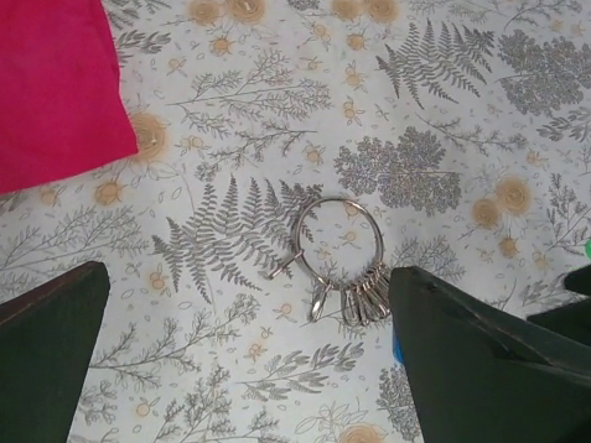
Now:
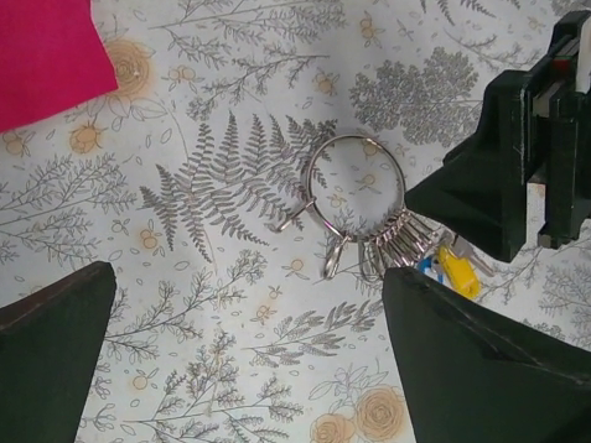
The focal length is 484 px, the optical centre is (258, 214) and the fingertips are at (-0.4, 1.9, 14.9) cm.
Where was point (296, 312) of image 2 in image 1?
[284, 351]
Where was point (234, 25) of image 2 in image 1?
[237, 104]
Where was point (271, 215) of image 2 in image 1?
[265, 264]
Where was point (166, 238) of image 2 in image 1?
[172, 280]
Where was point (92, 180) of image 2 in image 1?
[111, 228]
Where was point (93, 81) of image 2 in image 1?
[118, 145]
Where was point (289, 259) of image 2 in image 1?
[279, 303]
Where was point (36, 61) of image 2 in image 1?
[72, 128]
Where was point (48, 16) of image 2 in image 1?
[85, 93]
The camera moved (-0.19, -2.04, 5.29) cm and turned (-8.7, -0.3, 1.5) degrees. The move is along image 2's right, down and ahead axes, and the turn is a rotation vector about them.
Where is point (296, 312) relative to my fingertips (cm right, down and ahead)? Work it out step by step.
In image 1: (284, 351)
Lens distortion: small
Without the rotation = (284, 351) rotated by (8.7, 0.3, -1.5) degrees = (288, 274)
Shift in y = 274 - 312 = -38 px
Pixels from centre = 274 - 214 = 60 px
Depth = (focal length · move down - pixels from centre · move ahead) / shift = (484 · (-2.04) - 60 · 5.29) / (-38) = (-987.36 - 317.4) / (-38) = -1304.76 / (-38) = 34.3 cm
Right of the camera = (x - centre x) · depth / focal length = (296 - 258) · 34.3 / 484 = 2.7 cm
Down from the camera = (y - centre y) · depth / focal length = (312 - 214) · 34.3 / 484 = 6.9 cm
From the fingertips = (right, down, depth) - fingertips = (2.7, 6.9, 34.3) - (-0.4, 1.9, 14.9) = (3.1, 5.0, 19.4) cm
Between the fingers? no
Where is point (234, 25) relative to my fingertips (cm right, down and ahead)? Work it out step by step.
In image 1: (237, 104)
Lens distortion: small
Without the rotation = (237, 104) rotated by (8.7, 0.3, -1.5) degrees = (235, 24)
Shift in x = 235 - 234 = 1 px, too small to triangulate
Depth ≈ 36.1 cm
Right of the camera = (x - centre x) · depth / focal length = (234 - 258) · 36.1 / 484 = -1.8 cm
Down from the camera = (y - centre y) · depth / focal length = (25 - 214) · 36.1 / 484 = -14.1 cm
From the fingertips = (right, down, depth) - fingertips = (-1.8, -14.1, 36.1) - (-0.4, 1.9, 14.9) = (-1.4, -16.0, 21.2) cm
Between the fingers? no
